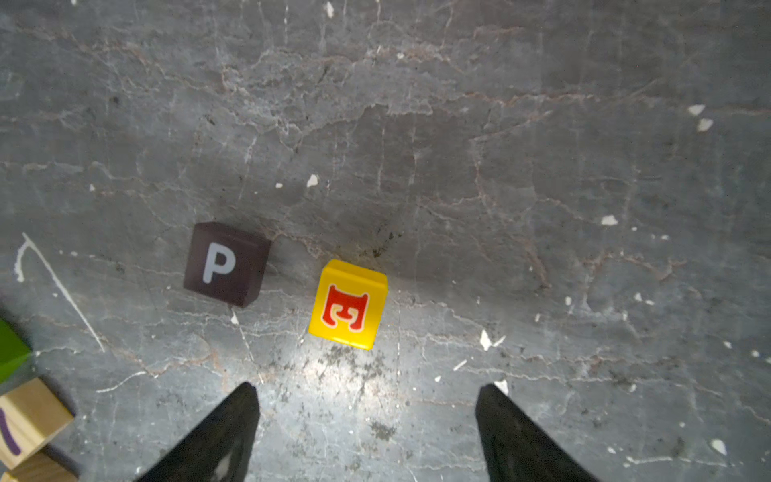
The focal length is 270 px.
wrist-cam end effector alignment to the white letter:
Left by 0.070 m, up by 0.032 m.
offset from gripper axis to the block at (351, 293):
Left by 0.009 m, up by 0.018 m.
axial distance tip to the white letter:
0.042 m.
